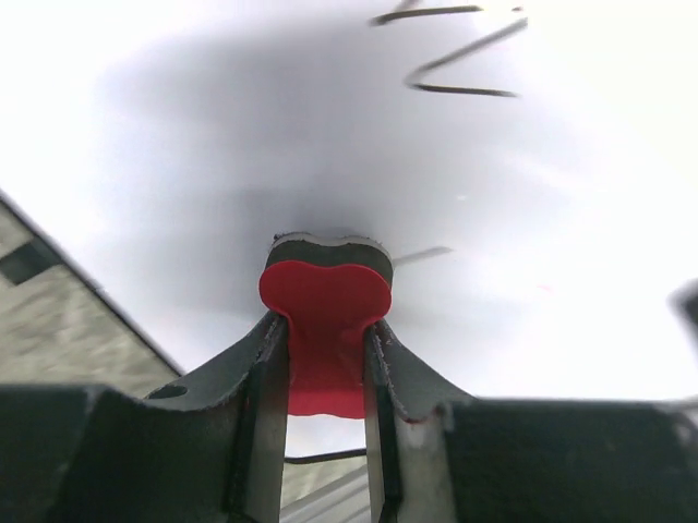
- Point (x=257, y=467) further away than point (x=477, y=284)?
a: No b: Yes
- a
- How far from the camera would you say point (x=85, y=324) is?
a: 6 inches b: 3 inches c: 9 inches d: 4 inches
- c
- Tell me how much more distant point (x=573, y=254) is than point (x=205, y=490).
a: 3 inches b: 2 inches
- a
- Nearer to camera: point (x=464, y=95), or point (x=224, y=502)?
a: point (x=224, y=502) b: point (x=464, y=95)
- a
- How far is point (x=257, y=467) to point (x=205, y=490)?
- 1 inch
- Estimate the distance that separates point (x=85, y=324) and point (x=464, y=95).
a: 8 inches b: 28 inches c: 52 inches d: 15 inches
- a
